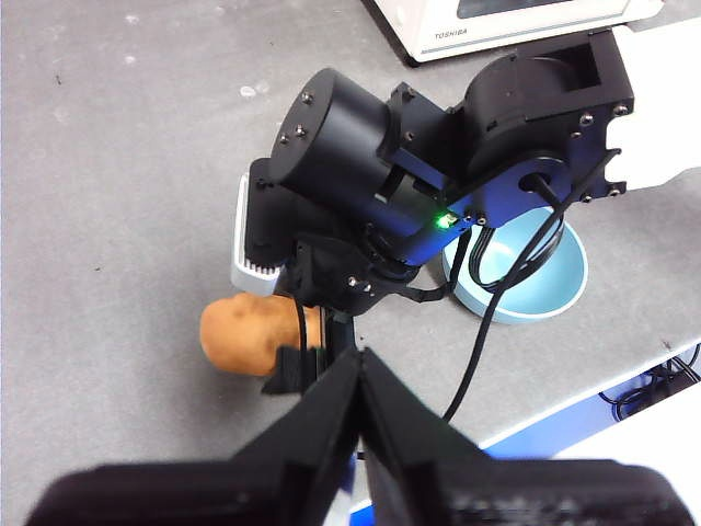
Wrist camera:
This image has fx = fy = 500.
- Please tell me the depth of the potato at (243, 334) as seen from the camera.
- 0.35 meters
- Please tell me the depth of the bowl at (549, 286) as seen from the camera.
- 0.42 meters
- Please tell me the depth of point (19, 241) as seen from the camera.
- 0.43 meters
